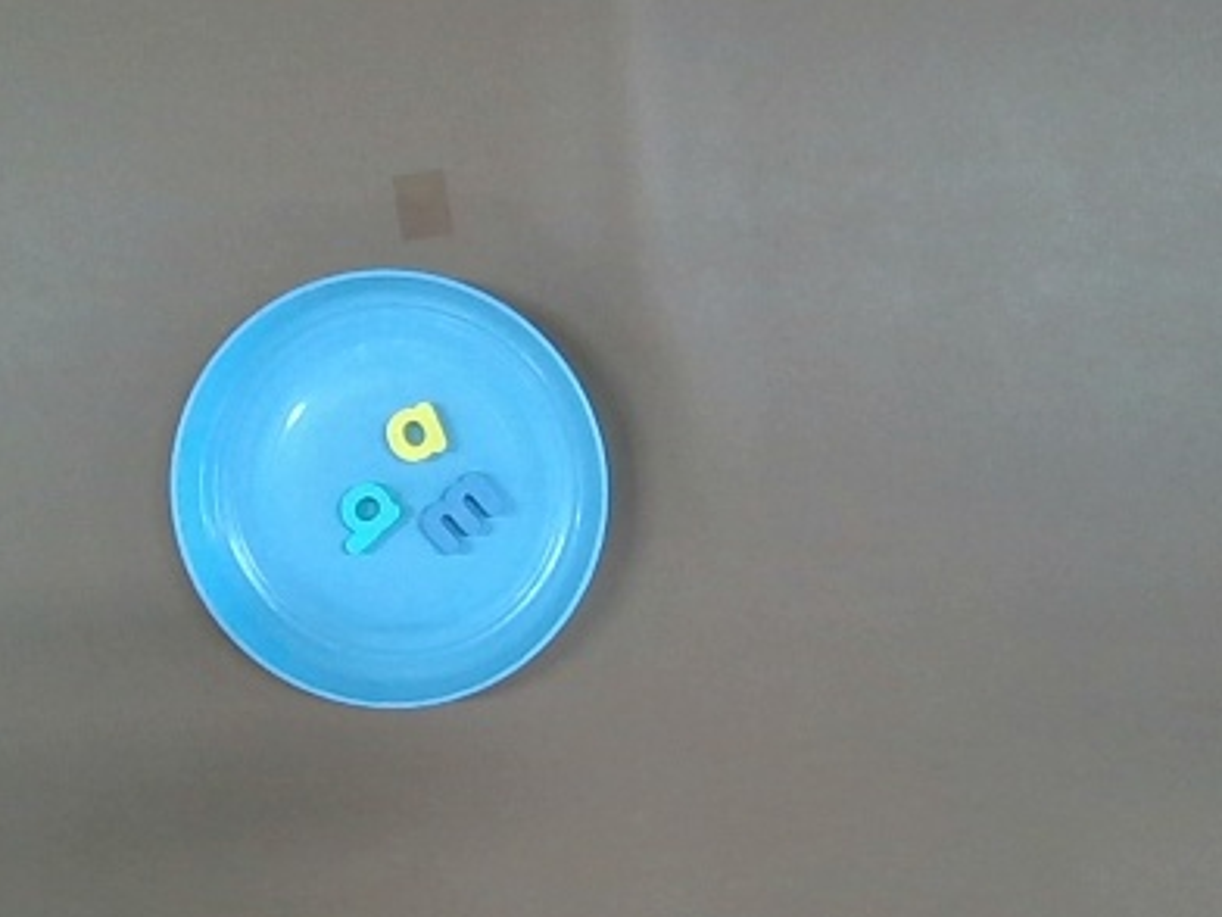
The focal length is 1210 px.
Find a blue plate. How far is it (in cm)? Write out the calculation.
Location: (394, 481)
Opposite edges: (389, 272), (389, 706)
Size in pixels = 706 − 272 = 434 px
Physical size ≈ 19.8 cm
Depth = focal length × physical size ÷ size in pixels = 1210 × 19.8 ÷ 434 = 55.2 cm
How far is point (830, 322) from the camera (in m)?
0.554
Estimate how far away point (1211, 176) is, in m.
0.542
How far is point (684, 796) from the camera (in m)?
0.579
